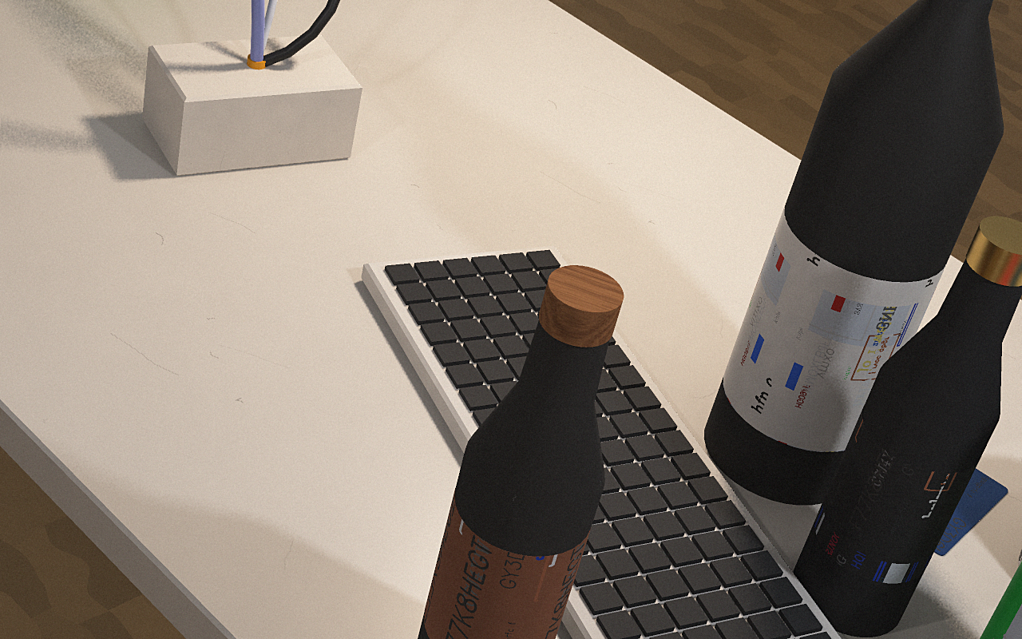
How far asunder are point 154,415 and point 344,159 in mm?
293

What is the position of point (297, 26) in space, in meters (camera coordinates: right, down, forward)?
(-0.158, -0.216, 1.256)

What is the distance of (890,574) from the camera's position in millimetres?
840

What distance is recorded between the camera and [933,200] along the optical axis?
820 millimetres

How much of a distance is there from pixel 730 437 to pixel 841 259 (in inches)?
5.46

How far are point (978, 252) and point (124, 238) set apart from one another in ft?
1.657

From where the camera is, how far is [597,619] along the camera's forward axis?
32.18 inches

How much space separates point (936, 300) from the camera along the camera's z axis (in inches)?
44.75

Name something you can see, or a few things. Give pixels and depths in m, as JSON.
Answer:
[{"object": "keyboard", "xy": [658, 474], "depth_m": 0.909}]

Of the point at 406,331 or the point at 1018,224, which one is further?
the point at 406,331

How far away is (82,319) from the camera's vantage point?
0.940 metres

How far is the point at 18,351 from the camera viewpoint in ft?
2.980

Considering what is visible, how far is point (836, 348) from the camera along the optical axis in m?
0.874

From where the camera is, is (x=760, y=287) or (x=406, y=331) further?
(x=406, y=331)

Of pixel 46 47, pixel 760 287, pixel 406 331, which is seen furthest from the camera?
pixel 46 47

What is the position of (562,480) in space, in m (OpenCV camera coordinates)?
(0.021, 0.065, 0.682)

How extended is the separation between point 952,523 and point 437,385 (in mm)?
299

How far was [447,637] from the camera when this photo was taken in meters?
0.740
